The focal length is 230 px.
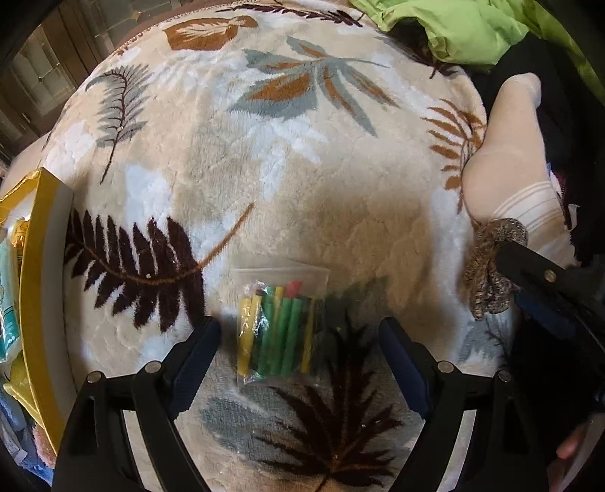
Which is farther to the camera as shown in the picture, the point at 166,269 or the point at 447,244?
the point at 447,244

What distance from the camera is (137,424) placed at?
88 mm

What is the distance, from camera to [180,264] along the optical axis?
11.2 cm

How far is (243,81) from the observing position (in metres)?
0.142

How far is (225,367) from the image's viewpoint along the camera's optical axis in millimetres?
104

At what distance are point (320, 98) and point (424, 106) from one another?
3.99 inches

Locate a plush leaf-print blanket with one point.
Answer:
(303, 181)

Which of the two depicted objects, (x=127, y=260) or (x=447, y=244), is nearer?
(x=127, y=260)

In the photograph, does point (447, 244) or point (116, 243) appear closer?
point (116, 243)

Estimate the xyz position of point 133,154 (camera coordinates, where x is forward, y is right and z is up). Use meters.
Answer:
(0.125, -0.121, 0.073)

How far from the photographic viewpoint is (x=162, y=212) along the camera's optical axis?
0.381 feet

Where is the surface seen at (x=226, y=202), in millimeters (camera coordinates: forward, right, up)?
(122, -41, 30)

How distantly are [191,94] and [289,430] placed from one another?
0.237m

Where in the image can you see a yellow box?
(42, 288)

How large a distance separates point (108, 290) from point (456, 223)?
0.780 feet

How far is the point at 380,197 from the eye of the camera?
0.440ft

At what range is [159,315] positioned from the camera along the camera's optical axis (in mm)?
105

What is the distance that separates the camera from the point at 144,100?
136 mm

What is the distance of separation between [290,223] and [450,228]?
0.111m
